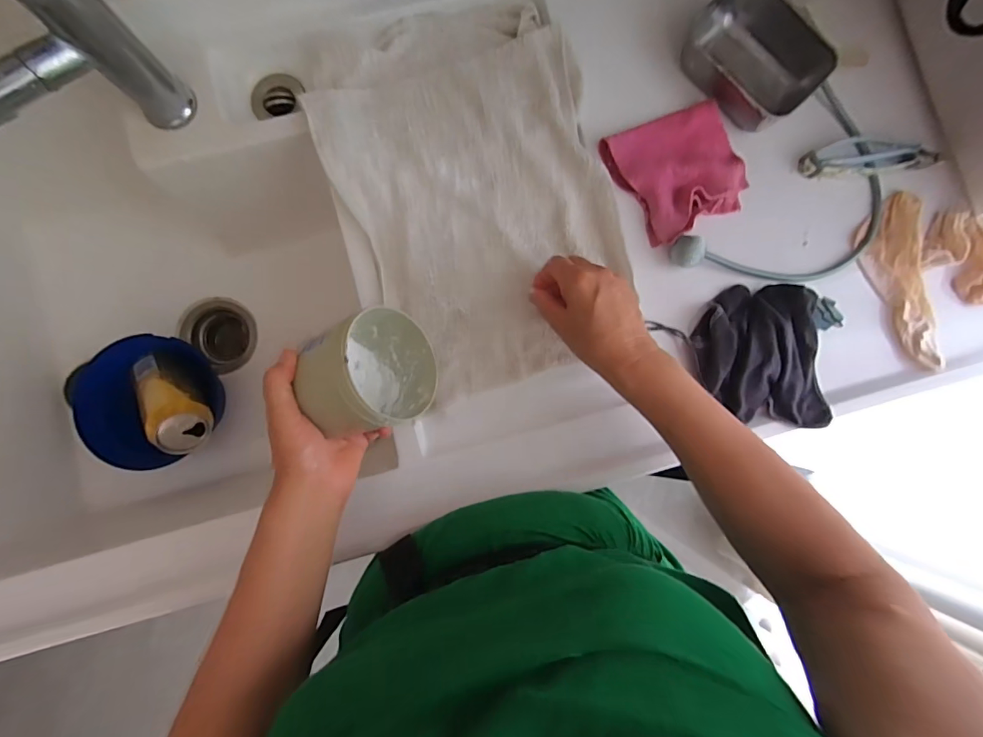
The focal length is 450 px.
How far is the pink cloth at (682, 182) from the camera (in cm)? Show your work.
Edge pixels: (611, 178), (723, 122)
Actual span ~ 12.9 cm
Apparent span = sqrt((723 - 611)**2 + (178 - 122)**2) = 125 px
Distance = focal length * actual span / apparent span = 450 * 12.9 / 125 = 46.4 cm
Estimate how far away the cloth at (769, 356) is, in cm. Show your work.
Edge pixels: (746, 286), (746, 424)
Actual span ~ 13.9 cm
Apparent span = 424 - 286 = 138 px
Distance = focal length * actual span / apparent span = 450 * 13.9 / 138 = 45.3 cm
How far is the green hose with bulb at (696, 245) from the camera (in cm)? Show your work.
Edge pixels: (834, 93), (674, 265)
Actual span ~ 24.1 cm
Apparent span = sqrt((834 - 674)**2 + (265 - 93)**2) = 235 px
Distance = focal length * actual span / apparent span = 450 * 24.1 / 235 = 46.1 cm
